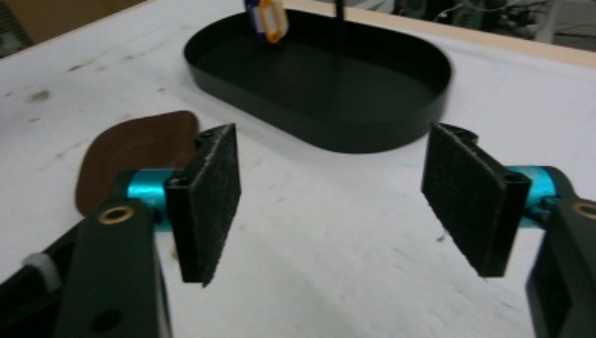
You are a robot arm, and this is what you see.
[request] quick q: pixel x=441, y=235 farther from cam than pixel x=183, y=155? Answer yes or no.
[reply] no
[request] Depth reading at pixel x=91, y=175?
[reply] ~24.1 centimetres
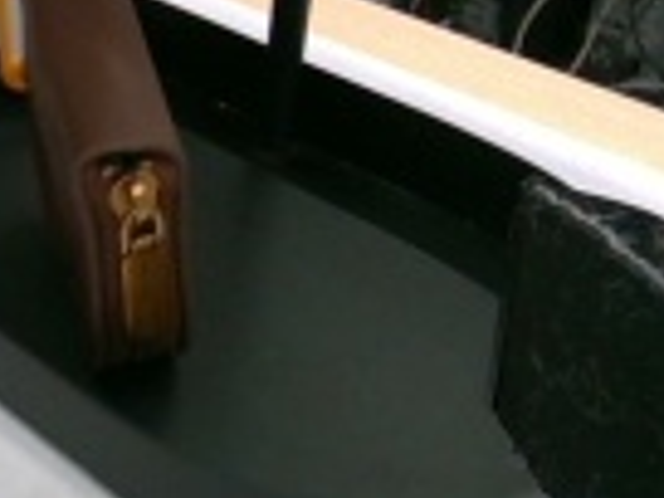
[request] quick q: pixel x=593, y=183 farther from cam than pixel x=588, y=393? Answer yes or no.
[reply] yes
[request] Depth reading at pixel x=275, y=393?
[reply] ~28.1 centimetres
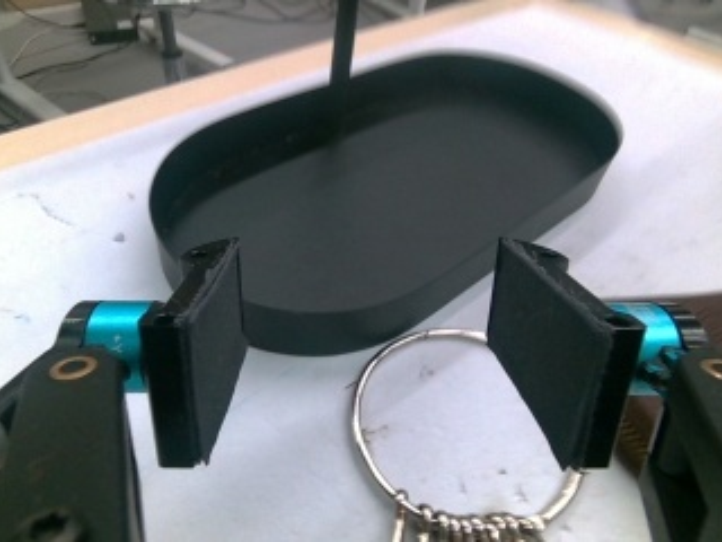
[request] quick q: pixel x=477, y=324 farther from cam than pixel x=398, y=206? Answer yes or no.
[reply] no
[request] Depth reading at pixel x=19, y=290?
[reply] ~21.2 centimetres
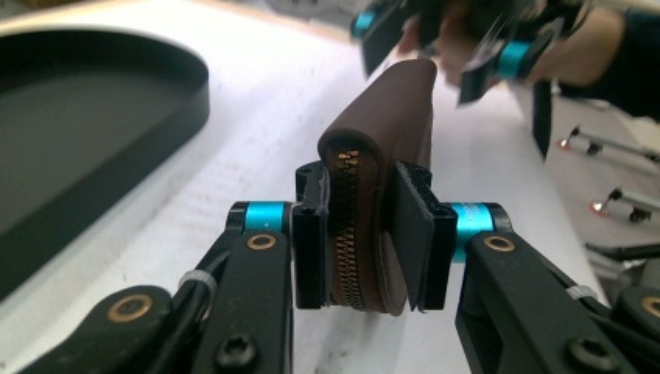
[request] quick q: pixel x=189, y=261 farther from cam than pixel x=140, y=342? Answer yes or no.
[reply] yes
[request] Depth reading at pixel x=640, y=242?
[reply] ~132.2 centimetres
